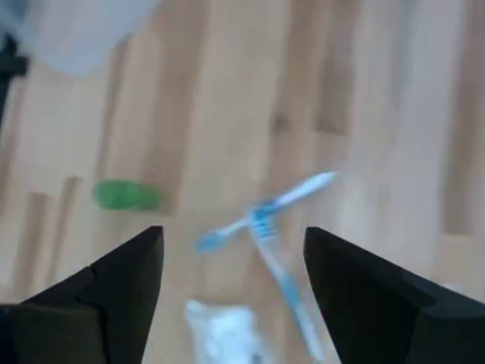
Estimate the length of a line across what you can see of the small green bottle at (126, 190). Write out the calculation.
Actual size ≈ 2.6 cm
Opposite edges: (126, 180), (126, 209)
Apparent size = 209 − 180 = 29 px
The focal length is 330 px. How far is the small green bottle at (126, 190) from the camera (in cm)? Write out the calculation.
Depth = focal length × actual size ÷ apparent size = 330 × 2.6 ÷ 29 = 29.6 cm
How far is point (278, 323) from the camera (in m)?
0.332
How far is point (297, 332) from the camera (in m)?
0.329
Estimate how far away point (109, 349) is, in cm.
6.3
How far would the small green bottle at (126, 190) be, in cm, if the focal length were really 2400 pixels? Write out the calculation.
Depth = focal length × actual size ÷ apparent size = 2400 × 2.6 ÷ 29 = 215.2 cm
